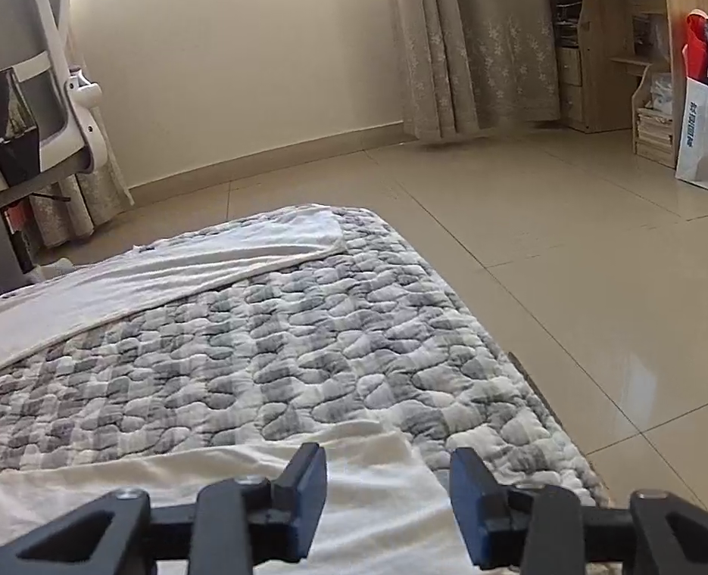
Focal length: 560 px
Give the depth of point [514, 80] relative to the camera. Answer: Roughly 2.18m.
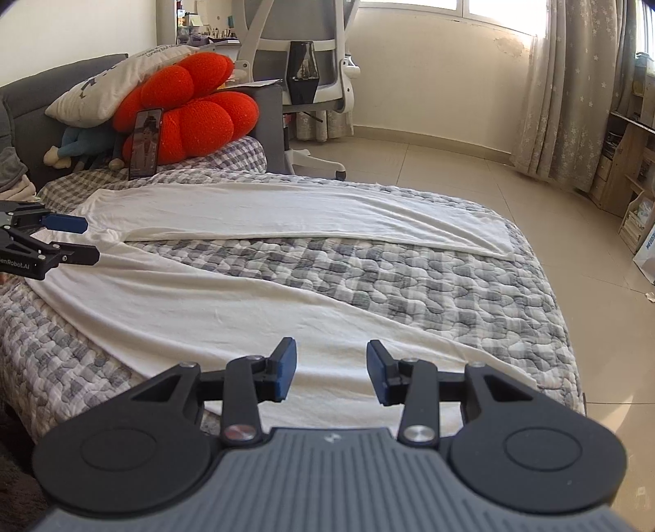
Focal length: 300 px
Give the depth of point [352, 116] relative to the camera. Answer: Roughly 2.11m.
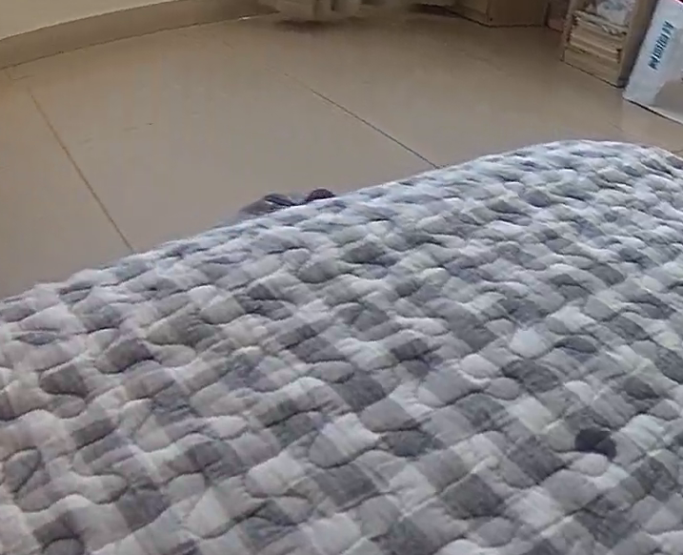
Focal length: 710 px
Give the depth of point [563, 58] relative to the camera. Answer: Roughly 2.12m.
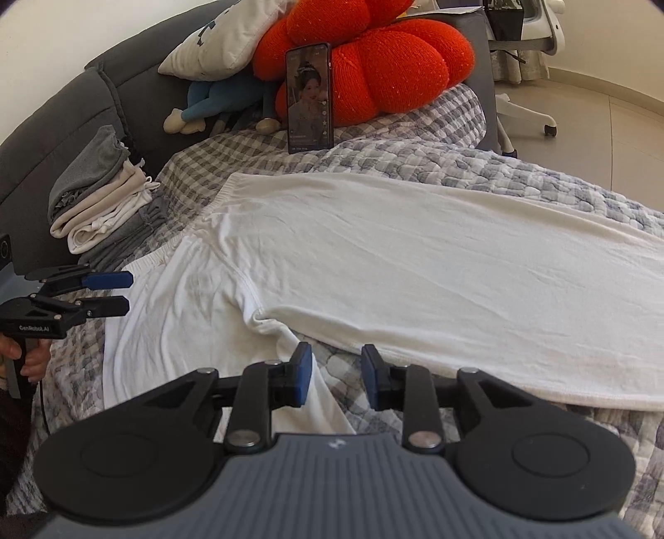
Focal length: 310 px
Give the depth of point [265, 299] relative to the camera. Answer: Roughly 0.24m.
